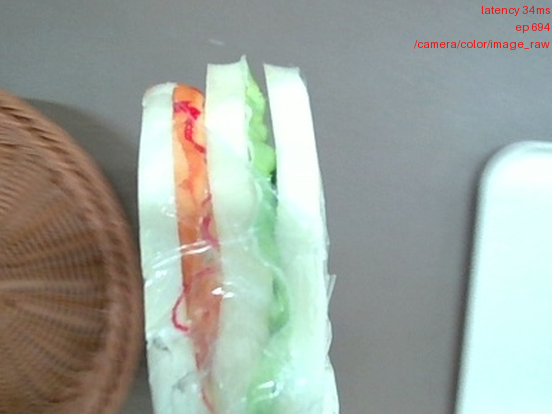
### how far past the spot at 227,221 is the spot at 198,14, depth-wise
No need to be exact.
26 centimetres

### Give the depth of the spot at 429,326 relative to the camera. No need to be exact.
39 centimetres

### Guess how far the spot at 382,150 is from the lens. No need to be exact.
38 centimetres

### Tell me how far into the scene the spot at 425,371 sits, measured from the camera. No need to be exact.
39 centimetres

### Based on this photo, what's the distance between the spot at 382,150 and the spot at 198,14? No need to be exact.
16 centimetres

